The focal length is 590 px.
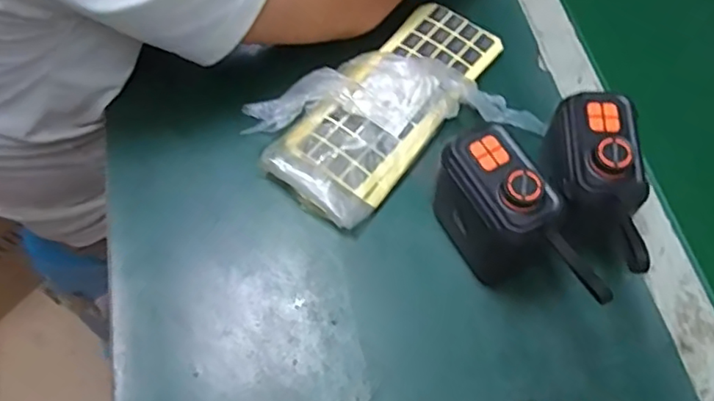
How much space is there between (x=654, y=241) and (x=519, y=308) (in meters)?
0.12

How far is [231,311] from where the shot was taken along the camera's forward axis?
0.43m

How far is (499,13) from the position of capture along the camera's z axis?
1.810 feet

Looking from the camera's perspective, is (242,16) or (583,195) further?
(242,16)

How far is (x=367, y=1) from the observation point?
1.700 ft

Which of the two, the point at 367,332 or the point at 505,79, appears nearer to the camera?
the point at 367,332

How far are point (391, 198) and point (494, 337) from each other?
13.4 cm

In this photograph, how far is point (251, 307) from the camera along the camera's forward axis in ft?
1.42

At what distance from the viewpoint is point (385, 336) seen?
429 mm

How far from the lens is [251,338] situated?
42.4 centimetres

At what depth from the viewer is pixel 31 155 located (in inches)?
21.21

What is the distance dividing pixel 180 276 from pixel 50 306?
3.095 feet

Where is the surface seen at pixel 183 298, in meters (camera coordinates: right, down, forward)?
(-0.128, 0.072, 0.432)

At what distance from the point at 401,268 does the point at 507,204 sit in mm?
112

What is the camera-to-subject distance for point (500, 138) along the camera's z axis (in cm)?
39.6

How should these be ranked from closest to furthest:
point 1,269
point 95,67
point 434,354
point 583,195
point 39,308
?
point 583,195
point 434,354
point 95,67
point 1,269
point 39,308

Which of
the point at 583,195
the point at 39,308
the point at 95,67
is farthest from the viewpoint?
the point at 39,308

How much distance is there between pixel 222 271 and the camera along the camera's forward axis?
1.454ft

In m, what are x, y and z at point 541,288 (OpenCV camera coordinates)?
(0.138, 0.066, 0.440)

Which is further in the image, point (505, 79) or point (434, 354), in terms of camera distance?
point (505, 79)

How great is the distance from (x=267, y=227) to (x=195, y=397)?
135 mm

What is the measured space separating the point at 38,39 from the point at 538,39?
41.8 centimetres

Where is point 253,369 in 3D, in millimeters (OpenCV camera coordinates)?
(-74, 119, 416)
